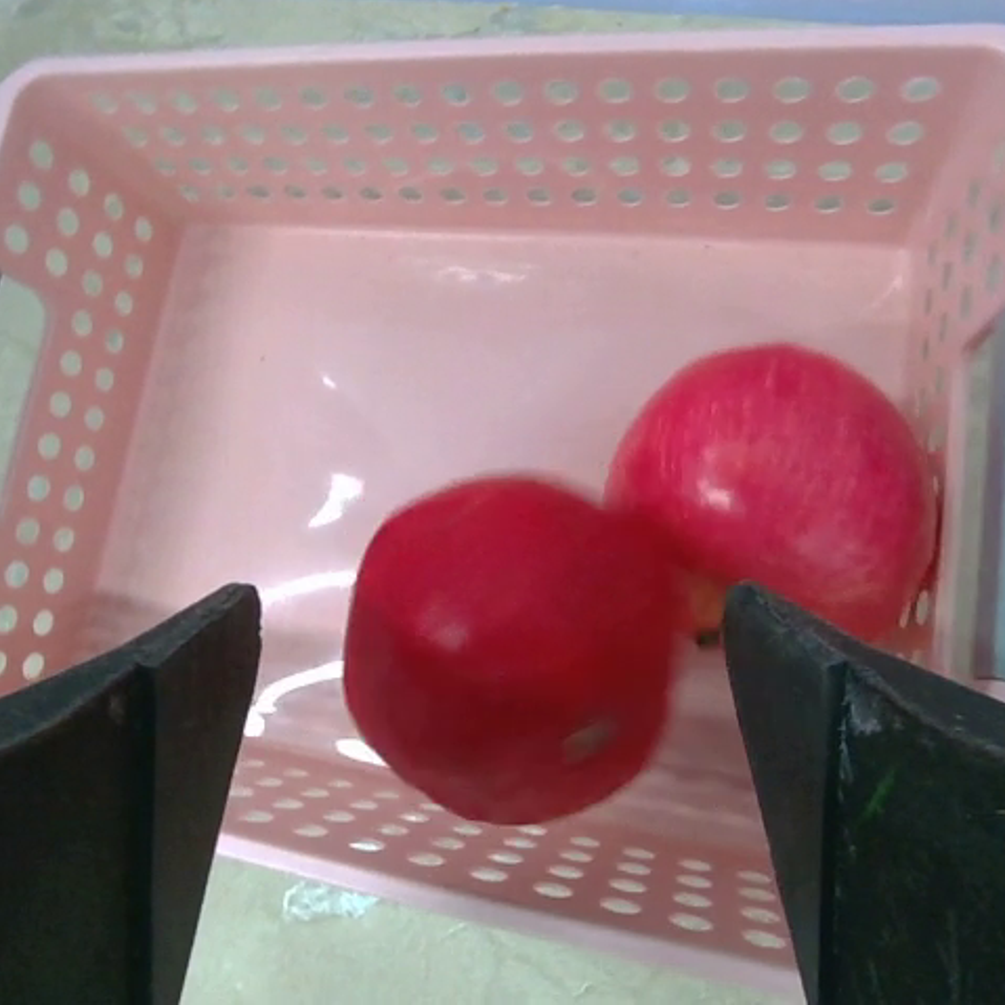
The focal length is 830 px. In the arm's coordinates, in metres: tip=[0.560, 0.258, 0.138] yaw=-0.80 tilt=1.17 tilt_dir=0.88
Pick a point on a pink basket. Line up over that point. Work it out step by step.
Pink basket: pixel (504, 72)
Going straight down, the gripper lands at: (490, 600)
Offset right in the image ≈ -0.004 m
Offset up in the image ≈ 0.144 m
Image right, in the arm's axes = (cos(yaw), sin(yaw)) = (cos(-0.80), sin(-0.80)) = (0.697, -0.717)
Image up, in the arm's axes = (-sin(yaw), cos(yaw)) = (0.717, 0.697)
Move = offset right * image right + offset up * image up = -0.004 * (0.697, -0.717) + 0.144 * (0.717, 0.697) = (0.100, 0.103) m
Target = tip + move = (0.560, 0.258) + (0.100, 0.103) = (0.660, 0.361) m
Length of the move = sqrt(0.100^2 + 0.103^2) = 0.144 m
Lined up before moving (within 0.02 m)? 0.144 >= 0.02, so no
